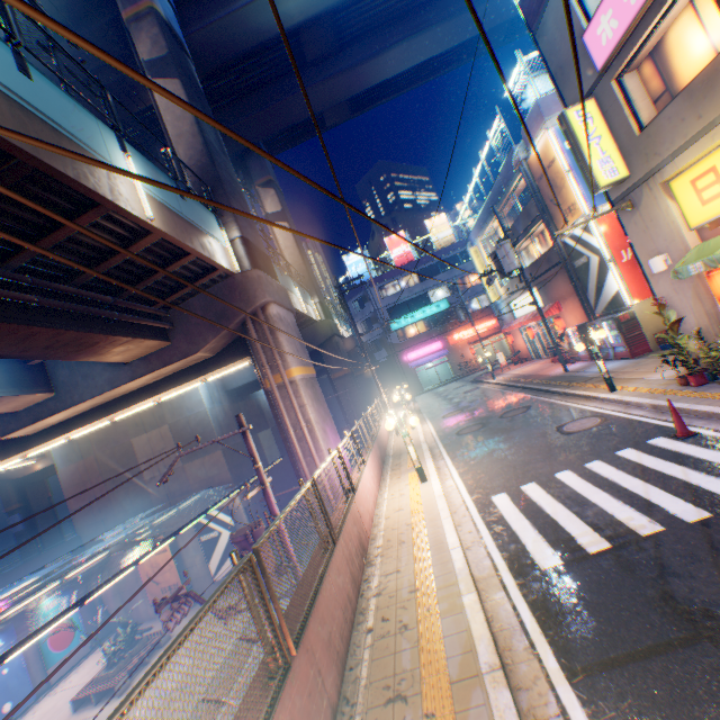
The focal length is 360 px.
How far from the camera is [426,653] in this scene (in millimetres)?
4535

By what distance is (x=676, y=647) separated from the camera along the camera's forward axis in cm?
364

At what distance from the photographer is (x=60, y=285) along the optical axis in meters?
9.71

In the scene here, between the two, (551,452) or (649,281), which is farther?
(649,281)

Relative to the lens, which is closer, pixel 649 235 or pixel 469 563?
pixel 469 563

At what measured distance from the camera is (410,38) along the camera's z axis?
81.1ft

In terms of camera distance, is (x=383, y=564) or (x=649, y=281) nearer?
(x=383, y=564)

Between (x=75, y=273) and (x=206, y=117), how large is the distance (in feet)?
35.7

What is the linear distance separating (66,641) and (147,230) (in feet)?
88.6

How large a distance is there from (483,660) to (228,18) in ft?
91.1

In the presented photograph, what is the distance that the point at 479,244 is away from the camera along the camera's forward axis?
1256 inches

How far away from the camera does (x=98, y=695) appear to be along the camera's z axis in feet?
57.6

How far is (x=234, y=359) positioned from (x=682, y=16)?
53.6 ft

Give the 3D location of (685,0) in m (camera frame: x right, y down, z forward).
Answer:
(6.85, -7.56, 7.57)

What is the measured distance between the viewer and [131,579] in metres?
25.1

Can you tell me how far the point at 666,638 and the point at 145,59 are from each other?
75.8 ft

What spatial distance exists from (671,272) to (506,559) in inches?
325

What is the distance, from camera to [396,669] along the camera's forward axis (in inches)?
176

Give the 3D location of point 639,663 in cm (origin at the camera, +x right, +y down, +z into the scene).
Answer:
(282, 306, 363)

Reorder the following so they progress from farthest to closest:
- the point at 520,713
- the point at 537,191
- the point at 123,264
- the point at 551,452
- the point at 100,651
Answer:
the point at 100,651
the point at 537,191
the point at 123,264
the point at 551,452
the point at 520,713

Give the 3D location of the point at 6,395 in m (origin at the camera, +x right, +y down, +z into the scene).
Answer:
(-12.70, 1.27, 12.92)

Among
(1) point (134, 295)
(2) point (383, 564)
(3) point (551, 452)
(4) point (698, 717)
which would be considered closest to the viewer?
(4) point (698, 717)

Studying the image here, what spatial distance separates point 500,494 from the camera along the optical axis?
8609 mm
